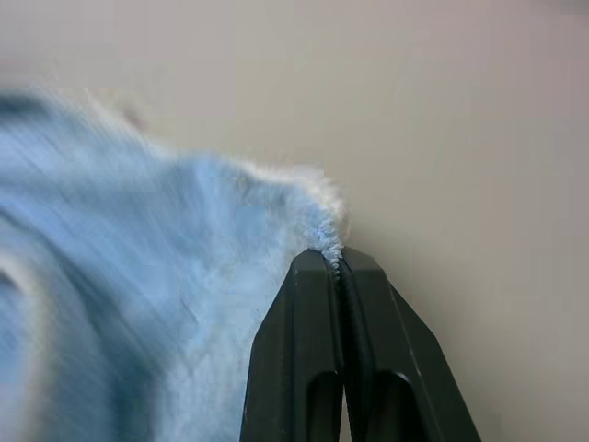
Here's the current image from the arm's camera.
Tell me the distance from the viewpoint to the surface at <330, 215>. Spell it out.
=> Four inches
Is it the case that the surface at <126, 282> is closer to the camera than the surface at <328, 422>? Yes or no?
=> No
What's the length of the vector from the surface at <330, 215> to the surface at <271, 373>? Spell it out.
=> Two inches
